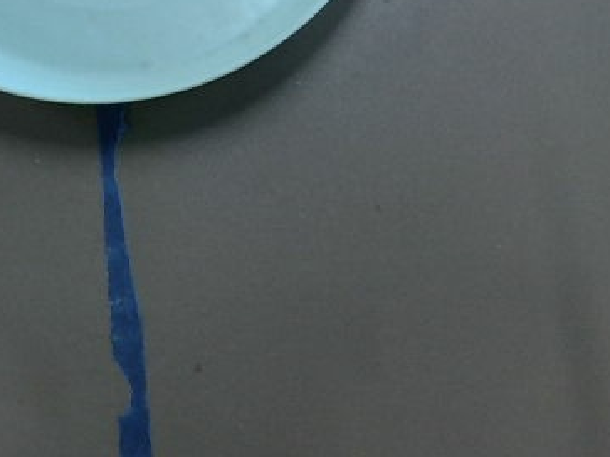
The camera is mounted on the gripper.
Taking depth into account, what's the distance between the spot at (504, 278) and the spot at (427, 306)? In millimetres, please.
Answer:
25 mm
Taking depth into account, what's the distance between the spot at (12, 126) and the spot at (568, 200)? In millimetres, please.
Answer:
175 mm
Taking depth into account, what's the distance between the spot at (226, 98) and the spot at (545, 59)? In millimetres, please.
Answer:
101 mm
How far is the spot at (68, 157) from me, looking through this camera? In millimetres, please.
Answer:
239 mm
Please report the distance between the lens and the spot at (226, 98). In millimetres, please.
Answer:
244 mm
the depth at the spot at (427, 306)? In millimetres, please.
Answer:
241 mm
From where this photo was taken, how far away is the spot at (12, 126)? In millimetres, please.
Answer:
239 mm
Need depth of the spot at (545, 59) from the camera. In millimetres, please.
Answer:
251 mm
